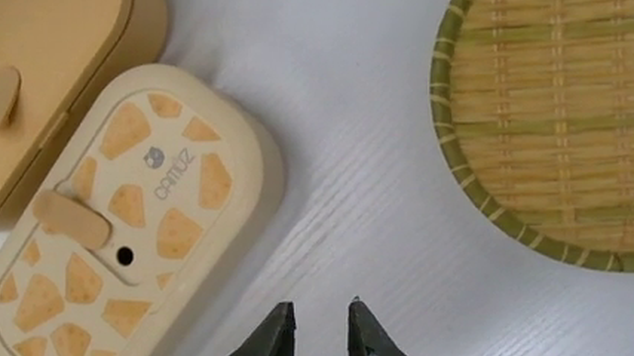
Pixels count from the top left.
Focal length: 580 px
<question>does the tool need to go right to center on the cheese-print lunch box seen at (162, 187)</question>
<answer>Nope.</answer>
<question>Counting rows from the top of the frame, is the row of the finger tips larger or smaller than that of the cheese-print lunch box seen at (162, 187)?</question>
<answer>Larger.</answer>
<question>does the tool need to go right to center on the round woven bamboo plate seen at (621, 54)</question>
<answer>Yep.</answer>
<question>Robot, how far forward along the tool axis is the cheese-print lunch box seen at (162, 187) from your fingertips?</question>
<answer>12.3 centimetres.</answer>
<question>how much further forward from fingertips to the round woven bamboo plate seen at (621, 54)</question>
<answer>16.3 centimetres.</answer>
